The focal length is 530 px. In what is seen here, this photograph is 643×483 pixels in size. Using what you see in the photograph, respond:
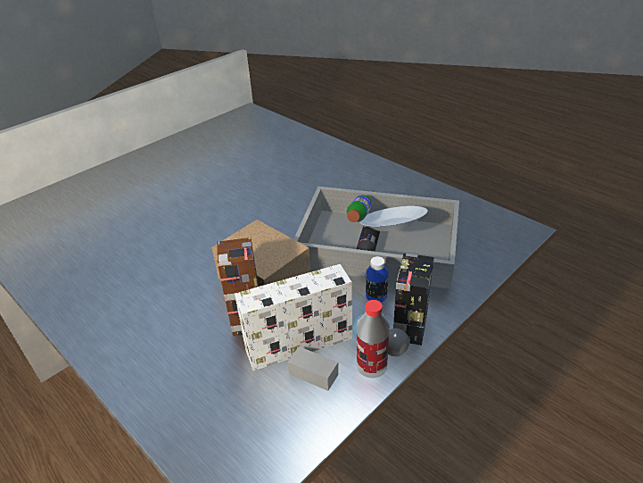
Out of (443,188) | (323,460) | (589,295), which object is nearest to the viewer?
(323,460)

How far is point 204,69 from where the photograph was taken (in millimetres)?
1888

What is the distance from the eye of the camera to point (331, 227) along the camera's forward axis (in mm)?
1428

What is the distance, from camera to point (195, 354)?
3.621 ft

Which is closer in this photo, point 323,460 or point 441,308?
point 323,460

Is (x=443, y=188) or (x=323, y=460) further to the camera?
(x=443, y=188)

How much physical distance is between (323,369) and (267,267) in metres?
0.27

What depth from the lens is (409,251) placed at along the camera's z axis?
133.5cm

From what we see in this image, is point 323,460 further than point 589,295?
No

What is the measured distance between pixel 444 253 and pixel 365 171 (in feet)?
1.47

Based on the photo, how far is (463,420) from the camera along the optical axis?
174.1cm

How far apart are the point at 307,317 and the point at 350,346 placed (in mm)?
135

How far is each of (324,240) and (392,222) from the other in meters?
0.18

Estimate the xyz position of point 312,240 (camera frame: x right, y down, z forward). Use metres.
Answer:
(-0.023, -0.002, 1.385)

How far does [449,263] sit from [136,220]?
34.27 inches

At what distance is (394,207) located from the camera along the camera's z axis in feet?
4.58

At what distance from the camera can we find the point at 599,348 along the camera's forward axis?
194.9 cm

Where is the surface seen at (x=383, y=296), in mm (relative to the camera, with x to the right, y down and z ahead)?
(139, 125, 1193)

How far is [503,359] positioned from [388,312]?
37.67 inches

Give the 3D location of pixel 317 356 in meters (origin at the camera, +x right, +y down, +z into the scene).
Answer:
(-0.007, 0.225, 1.037)

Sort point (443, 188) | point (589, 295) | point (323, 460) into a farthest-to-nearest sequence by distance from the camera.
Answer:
point (589, 295)
point (443, 188)
point (323, 460)

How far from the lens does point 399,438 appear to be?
169.8 centimetres

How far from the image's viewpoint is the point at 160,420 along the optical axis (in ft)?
3.23
